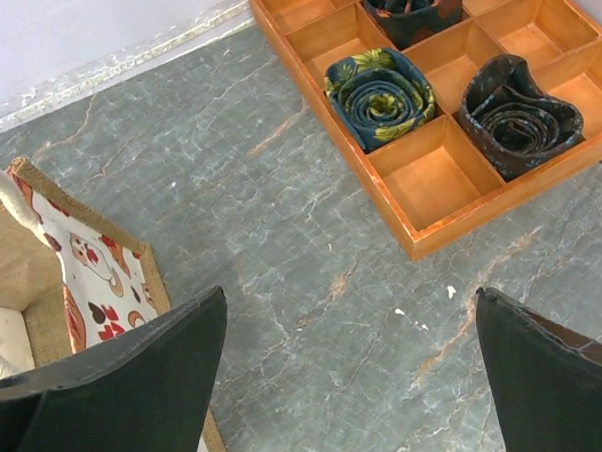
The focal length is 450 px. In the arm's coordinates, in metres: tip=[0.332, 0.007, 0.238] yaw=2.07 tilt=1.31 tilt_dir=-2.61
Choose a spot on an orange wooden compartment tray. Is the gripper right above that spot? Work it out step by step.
Orange wooden compartment tray: at (429, 182)
Spot straight below the gripper: (383, 388)
Gap right in the image ≈ 0.050 m
Gap up in the image ≈ 0.182 m
Image right, in the arm's axes = (cos(yaw), sin(yaw)) = (cos(2.07), sin(2.07)) = (-0.479, 0.878)
Image up, in the arm's axes = (-sin(yaw), cos(yaw)) = (-0.878, -0.479)
Move = gap right × image right + gap up × image up = 0.050 × (-0.479, 0.878) + 0.182 × (-0.878, -0.479) = (-0.184, -0.043) m
Goal = tip + move = (0.332, 0.007) + (-0.184, -0.043) = (0.148, -0.036) m
Distance to move = √((-0.184)² + (-0.043)²) = 0.189 m
Lined up (within 0.02 m)? 0.189 ≥ 0.02, so no
